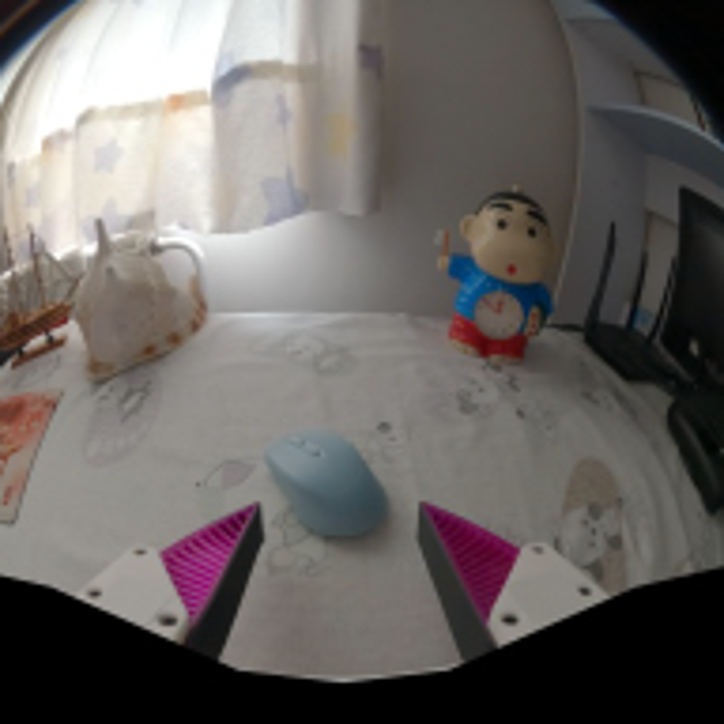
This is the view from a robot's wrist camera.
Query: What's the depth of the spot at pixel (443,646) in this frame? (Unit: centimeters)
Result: 13.8 cm.
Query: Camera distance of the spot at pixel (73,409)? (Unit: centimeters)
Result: 26.1 cm.
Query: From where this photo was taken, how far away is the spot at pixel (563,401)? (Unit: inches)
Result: 13.8 in.
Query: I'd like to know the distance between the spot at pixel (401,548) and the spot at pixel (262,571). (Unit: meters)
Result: 0.096 m.
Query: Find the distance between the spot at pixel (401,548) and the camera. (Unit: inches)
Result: 7.8 in.
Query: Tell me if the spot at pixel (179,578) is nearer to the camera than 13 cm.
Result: Yes.
